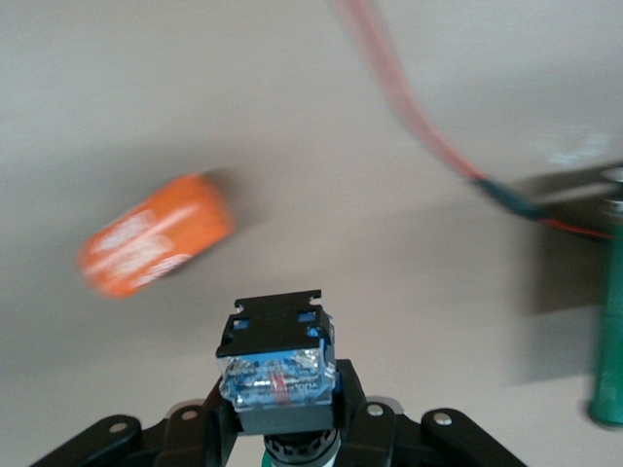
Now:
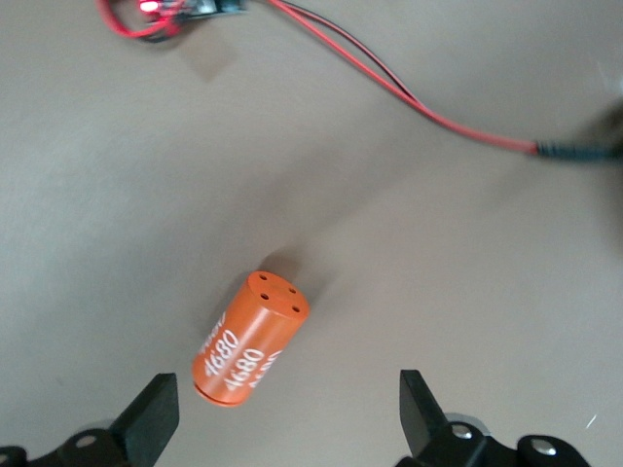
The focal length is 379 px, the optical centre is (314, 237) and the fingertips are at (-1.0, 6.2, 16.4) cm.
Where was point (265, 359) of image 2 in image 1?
[173, 254]
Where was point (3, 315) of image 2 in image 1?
out of view
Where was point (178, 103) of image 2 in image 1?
out of view
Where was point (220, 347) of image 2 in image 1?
[129, 226]
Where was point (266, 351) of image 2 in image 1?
[178, 246]
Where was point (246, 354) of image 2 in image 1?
[156, 240]
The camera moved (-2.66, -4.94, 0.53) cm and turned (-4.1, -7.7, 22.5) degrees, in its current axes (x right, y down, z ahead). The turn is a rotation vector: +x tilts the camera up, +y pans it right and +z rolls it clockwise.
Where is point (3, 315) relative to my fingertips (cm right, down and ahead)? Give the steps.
In image 1: out of view, so can't triangulate
Depth: about 24.6 cm
Right of the camera: about -20.5 cm
Down from the camera: about 5.1 cm
From the fingertips = (right, down, depth) - fingertips = (-20.5, 5.1, 24.6) - (-1.0, 6.2, 16.4) = (-19.5, -1.1, 8.2) cm
Would the fingertips close on that exact spot? no
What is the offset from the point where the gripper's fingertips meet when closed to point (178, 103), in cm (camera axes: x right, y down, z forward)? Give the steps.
In image 1: out of view, so can't triangulate
Depth: about 20.5 cm
Right of the camera = (x - centre x) * depth / focal length = (178 - 314) * 20.5 / 379 = -7.4 cm
Down from the camera = (y - centre y) * depth / focal length = (103 - 237) * 20.5 / 379 = -7.2 cm
From the fingertips = (right, down, depth) - fingertips = (-7.4, -7.2, 20.5) - (-1.0, 6.2, 16.4) = (-6.4, -13.4, 4.1) cm
Would the fingertips close on that exact spot? no
